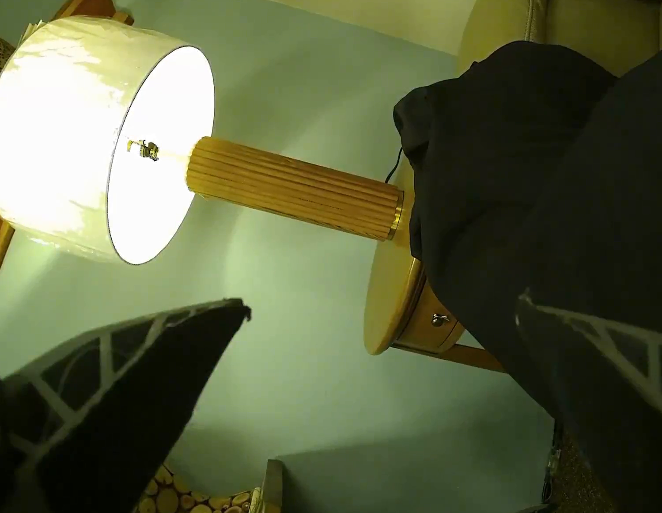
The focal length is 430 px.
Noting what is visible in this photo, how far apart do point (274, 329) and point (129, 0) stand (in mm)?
1234

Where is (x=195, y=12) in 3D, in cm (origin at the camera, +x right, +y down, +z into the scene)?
(-48.4, -83.0, 138.4)

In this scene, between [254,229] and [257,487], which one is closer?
[257,487]

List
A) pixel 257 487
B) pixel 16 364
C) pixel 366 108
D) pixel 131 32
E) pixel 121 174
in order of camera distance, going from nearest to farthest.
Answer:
pixel 131 32
pixel 121 174
pixel 257 487
pixel 16 364
pixel 366 108

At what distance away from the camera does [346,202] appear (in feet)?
2.75

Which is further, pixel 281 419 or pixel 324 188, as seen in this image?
pixel 281 419

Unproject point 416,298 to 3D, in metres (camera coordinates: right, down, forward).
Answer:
(0.133, 0.069, 0.680)

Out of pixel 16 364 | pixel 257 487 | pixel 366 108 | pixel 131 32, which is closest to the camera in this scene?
pixel 131 32

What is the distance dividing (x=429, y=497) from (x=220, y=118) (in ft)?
3.98

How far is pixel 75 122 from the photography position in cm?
64.6

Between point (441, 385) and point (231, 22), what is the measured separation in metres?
1.34

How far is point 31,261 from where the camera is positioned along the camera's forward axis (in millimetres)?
1148

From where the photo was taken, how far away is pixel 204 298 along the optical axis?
117.0 cm

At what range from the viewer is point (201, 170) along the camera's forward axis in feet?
2.73

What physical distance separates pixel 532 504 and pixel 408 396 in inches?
18.07

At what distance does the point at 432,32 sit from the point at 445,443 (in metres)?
1.29

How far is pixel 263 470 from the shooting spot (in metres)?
1.08

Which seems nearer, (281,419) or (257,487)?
(257,487)

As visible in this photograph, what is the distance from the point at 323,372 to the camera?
1.15 meters

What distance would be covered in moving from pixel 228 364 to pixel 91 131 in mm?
684

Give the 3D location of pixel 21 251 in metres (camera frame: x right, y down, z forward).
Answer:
(-0.854, 0.001, 1.152)

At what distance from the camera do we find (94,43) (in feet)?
2.24

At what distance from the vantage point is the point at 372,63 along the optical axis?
4.598 feet
